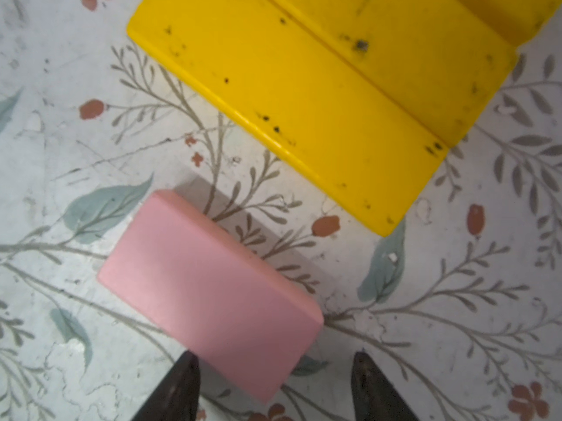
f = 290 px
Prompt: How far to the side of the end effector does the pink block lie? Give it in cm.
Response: Left by 1.1cm.

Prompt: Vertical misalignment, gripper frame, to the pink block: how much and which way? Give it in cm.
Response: Up by 2.5cm.

